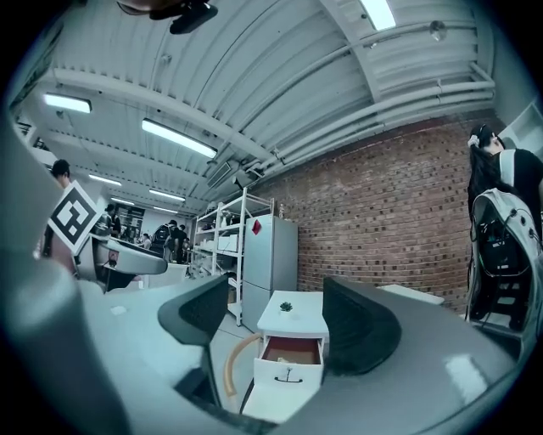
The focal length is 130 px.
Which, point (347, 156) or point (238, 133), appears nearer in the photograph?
point (347, 156)

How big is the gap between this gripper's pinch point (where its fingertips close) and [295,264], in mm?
1623

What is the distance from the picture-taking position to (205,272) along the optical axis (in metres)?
2.391

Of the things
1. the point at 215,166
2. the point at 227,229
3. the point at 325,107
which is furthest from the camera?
the point at 215,166

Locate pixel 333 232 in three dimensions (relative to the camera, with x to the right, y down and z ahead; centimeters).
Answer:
(71.5, 20.8, 143.1)

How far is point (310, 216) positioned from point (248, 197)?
3.183 feet

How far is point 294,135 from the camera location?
1.836 meters

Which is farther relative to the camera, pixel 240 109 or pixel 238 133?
pixel 238 133

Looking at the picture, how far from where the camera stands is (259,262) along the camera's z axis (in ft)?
4.528

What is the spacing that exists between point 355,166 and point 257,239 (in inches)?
58.64

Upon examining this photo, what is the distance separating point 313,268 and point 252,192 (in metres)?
2.043

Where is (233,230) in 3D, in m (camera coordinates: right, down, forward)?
(-0.691, 0.274, 2.156)

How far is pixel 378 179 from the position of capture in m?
1.147

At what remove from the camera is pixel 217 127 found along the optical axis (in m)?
1.508

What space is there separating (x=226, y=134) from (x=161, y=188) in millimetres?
3907

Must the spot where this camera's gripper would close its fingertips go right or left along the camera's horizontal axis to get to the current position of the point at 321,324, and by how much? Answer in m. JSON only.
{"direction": "right", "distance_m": 0.245}

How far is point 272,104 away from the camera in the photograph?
134.2 centimetres

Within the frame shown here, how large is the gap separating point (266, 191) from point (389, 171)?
1.985 metres

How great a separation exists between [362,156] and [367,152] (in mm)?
85

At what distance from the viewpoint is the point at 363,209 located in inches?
48.53

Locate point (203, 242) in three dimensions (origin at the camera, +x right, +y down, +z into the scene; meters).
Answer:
(-1.795, 0.707, 2.990)

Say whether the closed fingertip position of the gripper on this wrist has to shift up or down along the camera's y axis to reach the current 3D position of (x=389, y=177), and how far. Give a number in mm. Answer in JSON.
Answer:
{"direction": "up", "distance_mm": 448}

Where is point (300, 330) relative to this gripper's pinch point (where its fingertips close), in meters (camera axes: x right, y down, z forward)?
(0.133, 0.484, 0.359)

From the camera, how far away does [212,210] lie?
3162 mm

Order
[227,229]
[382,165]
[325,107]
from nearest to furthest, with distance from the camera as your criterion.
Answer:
1. [382,165]
2. [325,107]
3. [227,229]

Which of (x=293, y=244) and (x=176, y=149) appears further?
(x=176, y=149)

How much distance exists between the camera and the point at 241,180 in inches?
103.94
